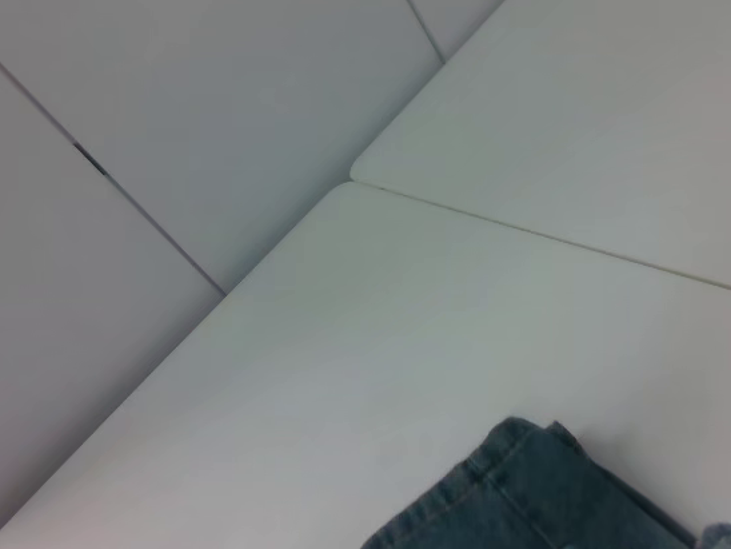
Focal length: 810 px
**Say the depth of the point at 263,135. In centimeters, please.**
About 88.6 cm.

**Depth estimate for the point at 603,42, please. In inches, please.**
32.1 in from the camera.

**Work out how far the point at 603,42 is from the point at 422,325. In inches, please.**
The distance is about 14.2 in.

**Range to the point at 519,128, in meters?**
Estimated at 0.797 m.

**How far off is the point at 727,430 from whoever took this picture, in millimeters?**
It's roughly 470 mm from the lens.

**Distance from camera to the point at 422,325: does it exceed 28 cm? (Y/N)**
Y

